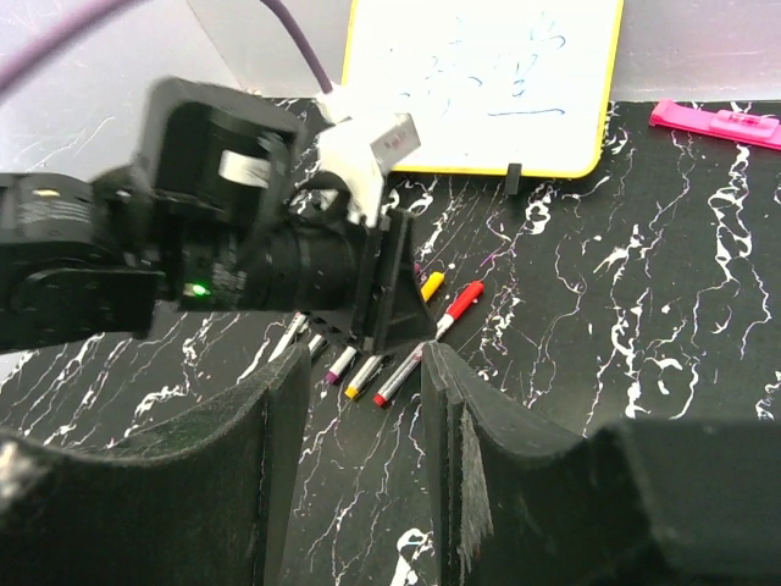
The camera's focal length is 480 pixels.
(1) Say whether the yellow cap at column 437, row 277 is less than 60 centimeters from the pincer tips.
Solution: yes
(2) Sideways adjustment for the red pen cap at column 476, row 287? Measure in cm. Leave out the unit. Use signs: + is right.
Solution: 8.9
(3) Along the gripper's pointing direction, would the red pen cap at column 476, row 287 lie beyond a 42 centimeters advance?
Solution: no
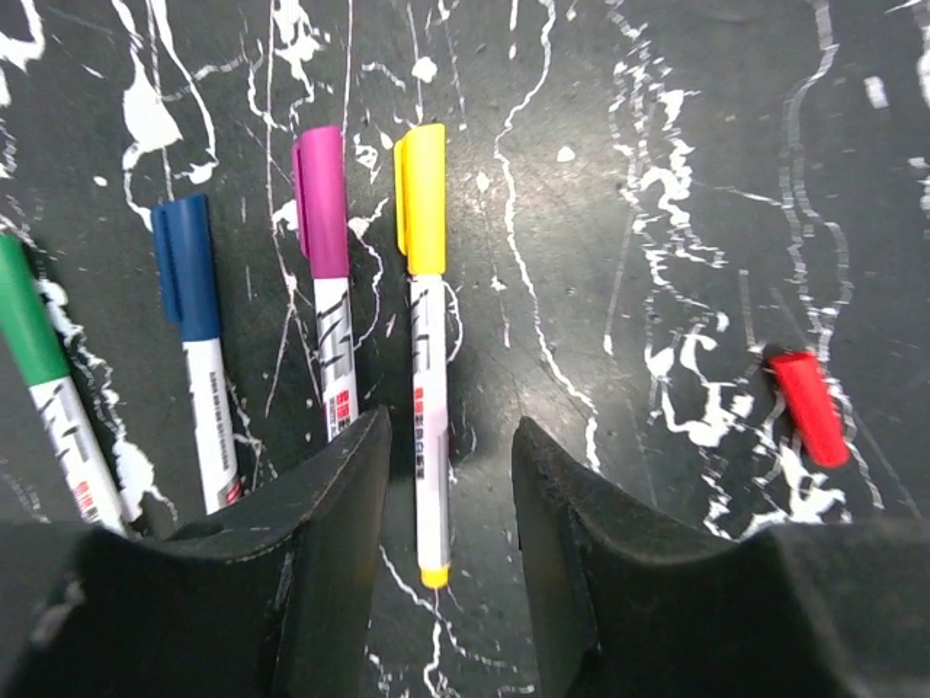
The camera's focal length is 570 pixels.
(4) Say whether the green-capped pen at column 37, row 352 is less than 6.6 centimeters from the pincer tips.
Solution: no
(5) Sideways adjustment for the purple-capped pen at column 317, row 149? Measure in cm. Leave out the unit. Use signs: + is right.
Solution: -3.7
(6) Along the gripper's pointing direction, would the purple-capped pen at column 317, row 149 lie beyond a 10 centimeters advance?
Solution: no
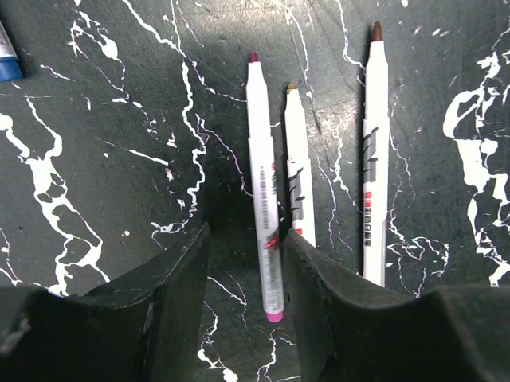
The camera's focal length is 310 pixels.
(7) Say whether the white-barrelled pen at column 376, row 123 is less than 4 centimeters from the pincer tips.
Solution: no
(8) Sideways adjustment for the magenta cap at column 273, row 317? Measure in cm. Leave out the unit. Positive means right.
Solution: 1.5
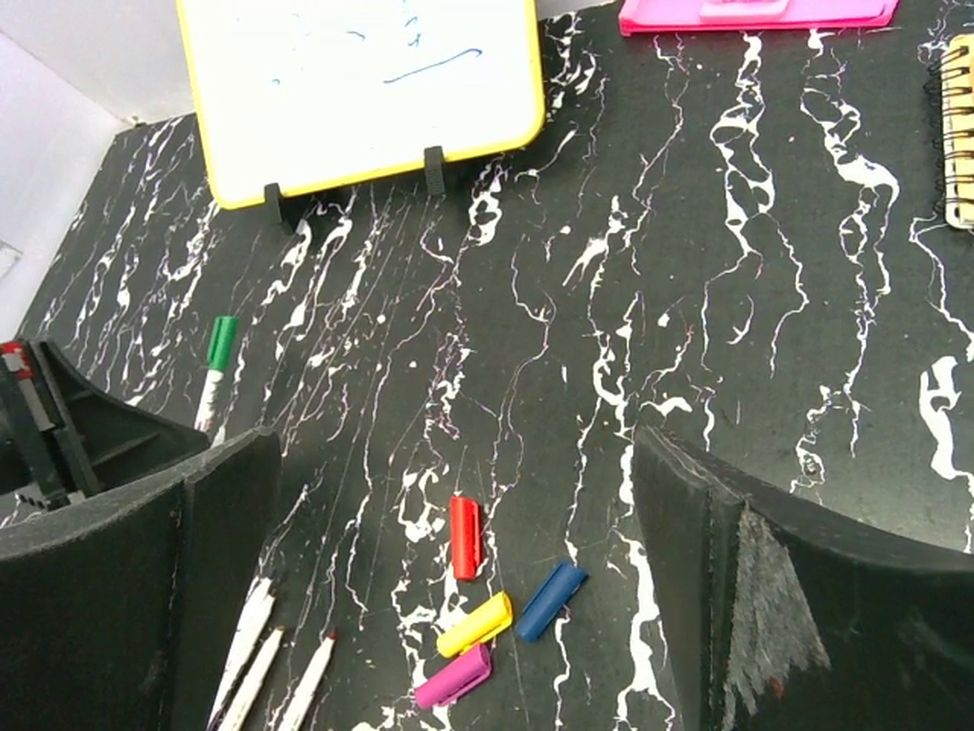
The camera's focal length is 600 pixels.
(9) Say whether the yellow cap at column 489, row 620 is less than 40 centimeters from the pincer tips.
Solution: yes
(10) Sideways adjustment for the blue cap at column 566, row 577? Measure in cm. Leave out the unit. Positive means right.
Solution: 4.5
